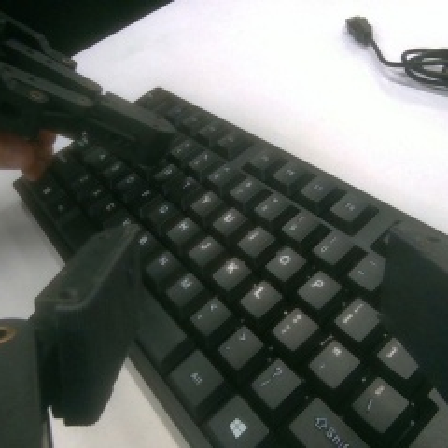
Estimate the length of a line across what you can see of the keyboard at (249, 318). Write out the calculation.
Physical size ~ 12.8 cm
Edges: (149, 387), (404, 213)
Apparent size = sqrt((404 - 149)**2 + (387 - 213)**2) = 309 px
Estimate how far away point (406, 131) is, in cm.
24.2
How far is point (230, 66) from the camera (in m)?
0.347
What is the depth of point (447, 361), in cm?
7.6
